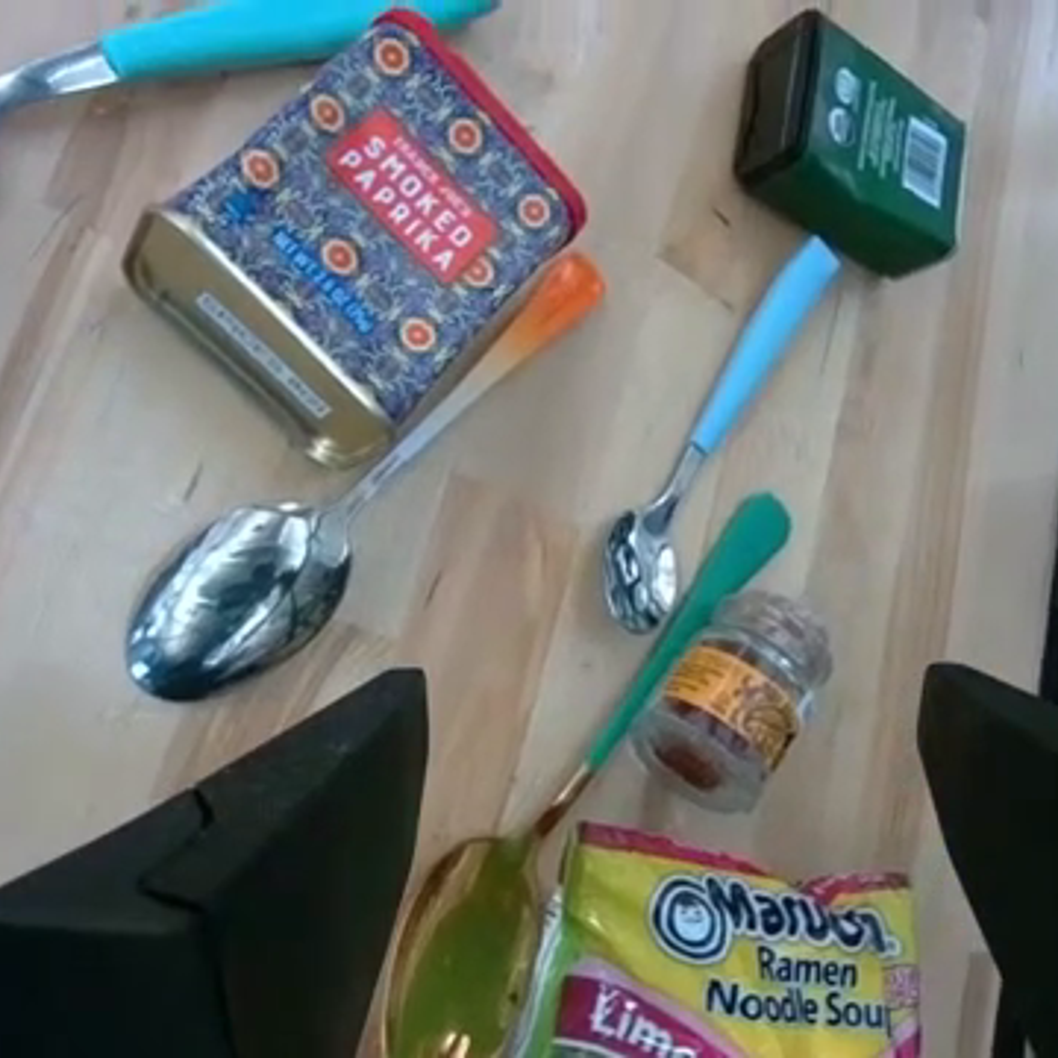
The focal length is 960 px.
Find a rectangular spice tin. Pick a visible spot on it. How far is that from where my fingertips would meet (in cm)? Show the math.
Where the fingertips would meet: at (681, 704), depth ≈ 11.0 cm
Rectangular spice tin: at (365, 218), depth ≈ 20.2 cm
Forward = object depth − fingertip depth = 20.2 − 11.0 = 9.2 cm
Right of the fingertips ≈ -5.9 cm
Down from the fingertips ≈ -8.7 cm
Distance = √(forward² + right² + down²) = √(9.2² + (-5.9)² + (-8.7)²) = 14.0 cm
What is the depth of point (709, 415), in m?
0.301
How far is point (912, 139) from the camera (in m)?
0.332
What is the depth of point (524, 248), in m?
0.221
